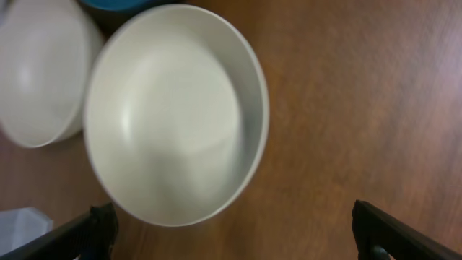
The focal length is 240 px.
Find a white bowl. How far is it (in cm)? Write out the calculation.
Position in the image: (177, 113)
Edges: (88, 99), (267, 132)
Size in pixels = √((267 - 88)² + (132 - 99)²) = 182 px
Physical size ≈ 18.9 cm
Distance = focal length · physical size / size in pixels = 240 · 18.9 / 182 = 24.9 cm
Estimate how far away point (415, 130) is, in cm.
18.4
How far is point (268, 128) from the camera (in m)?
0.23
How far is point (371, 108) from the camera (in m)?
0.20
